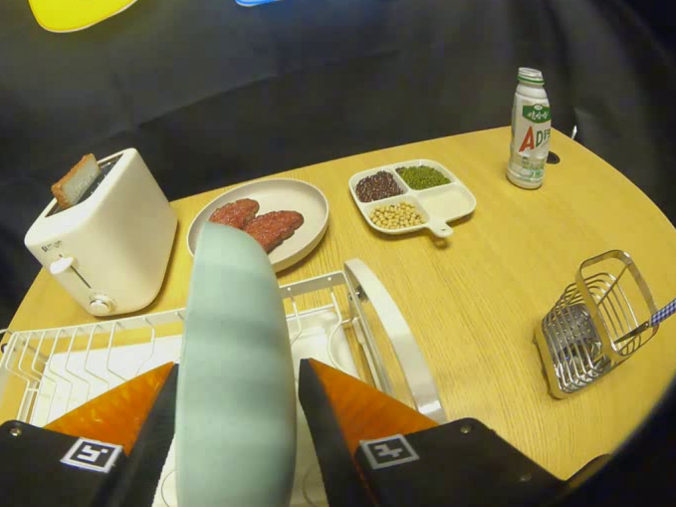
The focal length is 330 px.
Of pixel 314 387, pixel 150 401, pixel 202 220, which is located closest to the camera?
pixel 150 401

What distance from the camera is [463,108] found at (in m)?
0.660

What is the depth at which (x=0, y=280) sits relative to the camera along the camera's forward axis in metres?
0.486

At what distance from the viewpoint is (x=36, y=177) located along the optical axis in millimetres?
454

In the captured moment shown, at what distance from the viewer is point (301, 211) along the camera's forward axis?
45.9 centimetres

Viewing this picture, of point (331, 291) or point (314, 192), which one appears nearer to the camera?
point (331, 291)

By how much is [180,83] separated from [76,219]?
0.410 m

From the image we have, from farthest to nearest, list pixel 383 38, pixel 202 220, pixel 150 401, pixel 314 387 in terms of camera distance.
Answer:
pixel 383 38
pixel 202 220
pixel 314 387
pixel 150 401

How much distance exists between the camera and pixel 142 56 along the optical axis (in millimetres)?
411

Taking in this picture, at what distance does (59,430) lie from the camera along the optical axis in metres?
0.057

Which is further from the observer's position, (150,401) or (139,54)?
(139,54)

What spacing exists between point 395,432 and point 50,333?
1.122ft

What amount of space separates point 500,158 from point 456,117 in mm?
223

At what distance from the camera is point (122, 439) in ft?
0.221

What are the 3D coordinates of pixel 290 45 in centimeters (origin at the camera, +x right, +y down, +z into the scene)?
(-5.9, -45.1, 49.8)

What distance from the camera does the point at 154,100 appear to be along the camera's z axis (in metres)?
0.478

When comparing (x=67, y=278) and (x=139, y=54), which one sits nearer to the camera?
(x=67, y=278)

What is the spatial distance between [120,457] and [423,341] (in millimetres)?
265

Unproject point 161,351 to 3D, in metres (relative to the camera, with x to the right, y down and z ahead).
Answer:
(-0.175, 0.121, 0.289)

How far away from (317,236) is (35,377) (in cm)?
41.9

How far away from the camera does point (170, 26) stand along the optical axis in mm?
393

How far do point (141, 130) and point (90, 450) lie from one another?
0.645 meters

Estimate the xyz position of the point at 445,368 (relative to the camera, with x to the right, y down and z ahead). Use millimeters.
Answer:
(100, 112, 259)
